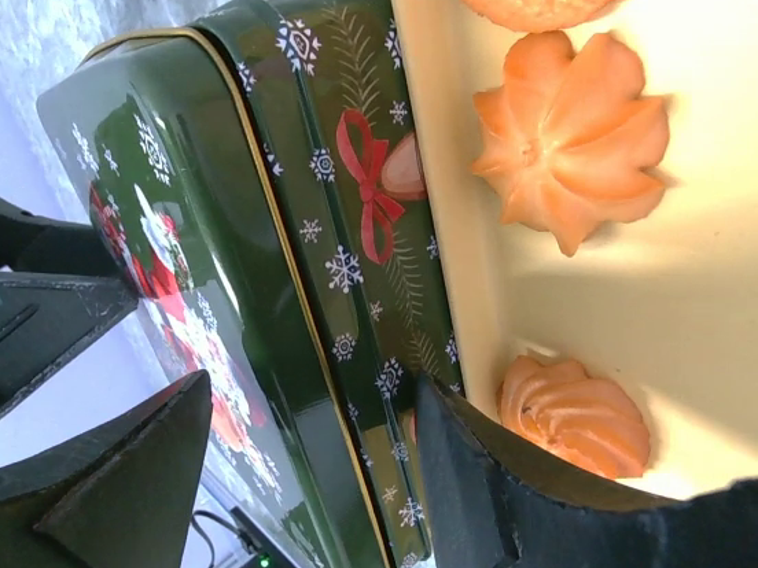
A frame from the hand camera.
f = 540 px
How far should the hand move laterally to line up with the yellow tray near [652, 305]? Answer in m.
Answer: Right 0.074 metres.
